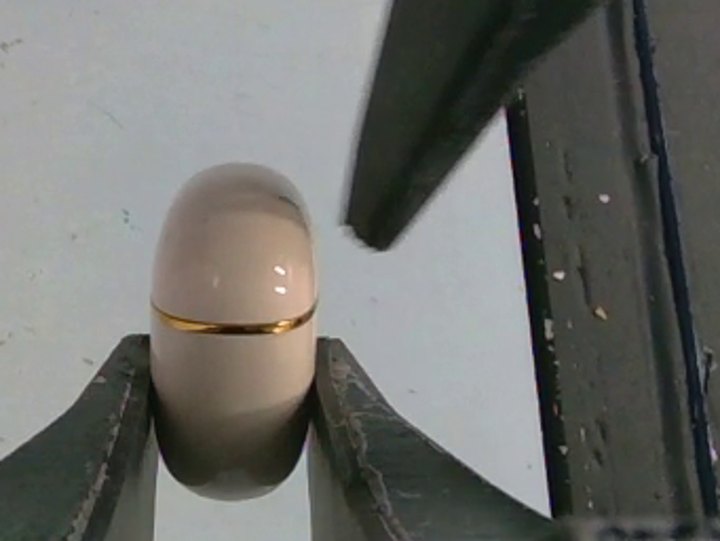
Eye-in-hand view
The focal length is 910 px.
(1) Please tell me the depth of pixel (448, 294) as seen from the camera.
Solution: 33.0 cm
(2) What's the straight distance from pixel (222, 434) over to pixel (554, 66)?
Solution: 28.4 cm
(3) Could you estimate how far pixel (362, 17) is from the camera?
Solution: 34.1 cm
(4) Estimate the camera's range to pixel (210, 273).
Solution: 11.5 cm
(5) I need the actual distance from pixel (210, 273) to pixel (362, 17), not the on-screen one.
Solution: 24.6 cm
